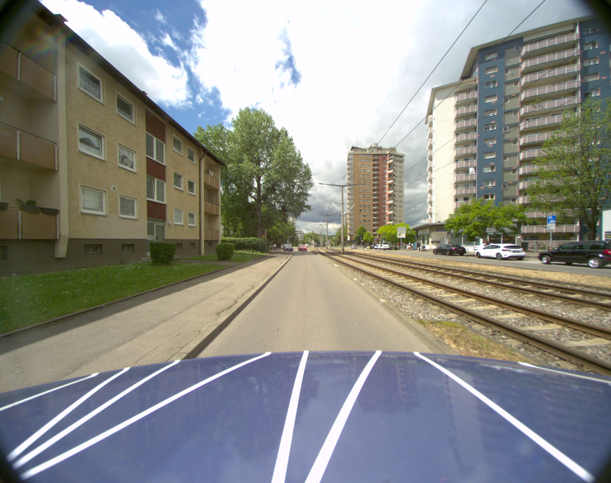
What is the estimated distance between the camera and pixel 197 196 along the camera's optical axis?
1929cm

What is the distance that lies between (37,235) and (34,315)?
5.96 meters

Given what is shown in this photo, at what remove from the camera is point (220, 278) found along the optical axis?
31.1 feet

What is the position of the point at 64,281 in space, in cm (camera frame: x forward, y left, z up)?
(705, 796, -125)

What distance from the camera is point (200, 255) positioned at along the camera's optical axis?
19710 mm

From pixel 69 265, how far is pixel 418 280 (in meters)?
15.5

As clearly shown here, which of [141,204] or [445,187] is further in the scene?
[445,187]

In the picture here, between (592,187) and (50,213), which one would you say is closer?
(50,213)

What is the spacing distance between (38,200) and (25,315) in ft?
23.9

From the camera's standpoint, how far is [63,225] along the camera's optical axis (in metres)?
8.76

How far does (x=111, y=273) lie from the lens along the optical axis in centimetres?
891

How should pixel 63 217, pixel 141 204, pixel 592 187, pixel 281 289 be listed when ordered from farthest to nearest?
pixel 592 187 → pixel 141 204 → pixel 63 217 → pixel 281 289

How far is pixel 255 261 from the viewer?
1771 cm

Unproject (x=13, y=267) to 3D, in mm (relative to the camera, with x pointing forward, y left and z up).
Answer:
(7448, 10178, -832)

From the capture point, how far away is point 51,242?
8.42m

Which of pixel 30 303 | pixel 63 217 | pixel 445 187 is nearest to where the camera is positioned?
pixel 30 303

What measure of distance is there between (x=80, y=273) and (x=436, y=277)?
16170 mm

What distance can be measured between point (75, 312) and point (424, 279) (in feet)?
39.5

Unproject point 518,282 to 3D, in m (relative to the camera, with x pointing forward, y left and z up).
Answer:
(9.04, -8.93, -1.62)

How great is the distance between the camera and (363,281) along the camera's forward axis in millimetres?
9236

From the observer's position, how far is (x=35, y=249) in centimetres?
807

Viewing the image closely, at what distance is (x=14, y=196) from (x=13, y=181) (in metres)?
0.55

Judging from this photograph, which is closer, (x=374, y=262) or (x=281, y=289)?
(x=281, y=289)
